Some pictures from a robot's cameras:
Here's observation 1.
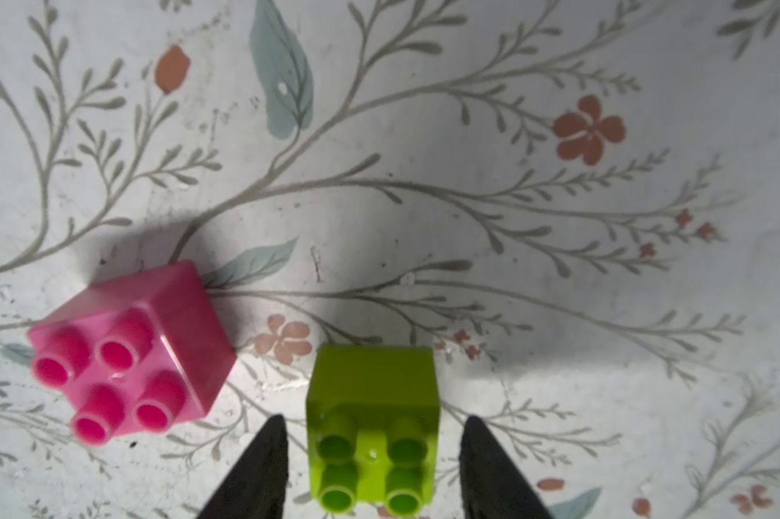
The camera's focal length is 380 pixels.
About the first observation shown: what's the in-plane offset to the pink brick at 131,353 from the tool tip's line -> Left 5.3 cm, up 3.0 cm.
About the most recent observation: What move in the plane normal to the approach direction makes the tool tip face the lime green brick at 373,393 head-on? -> Left 0.2 cm, up 1.3 cm.
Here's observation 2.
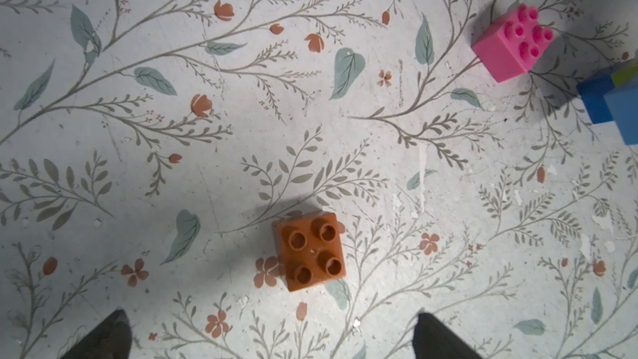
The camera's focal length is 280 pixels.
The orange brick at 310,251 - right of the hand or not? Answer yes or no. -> Yes.
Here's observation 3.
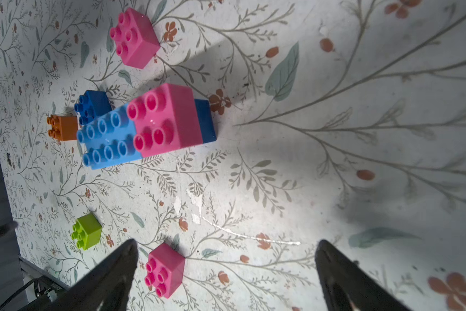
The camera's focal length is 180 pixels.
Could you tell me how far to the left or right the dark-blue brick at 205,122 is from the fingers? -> Left 1.9 cm.
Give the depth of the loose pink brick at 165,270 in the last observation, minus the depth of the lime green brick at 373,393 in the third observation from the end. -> 8.0 cm.
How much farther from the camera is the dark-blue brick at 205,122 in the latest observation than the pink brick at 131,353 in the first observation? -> 6.0 cm.
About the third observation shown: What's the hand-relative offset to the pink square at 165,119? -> Left 3.3 cm, up 5.8 cm, forward 2.6 cm.
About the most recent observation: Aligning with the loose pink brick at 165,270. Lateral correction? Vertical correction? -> Left 6.0 cm, down 8.6 cm.
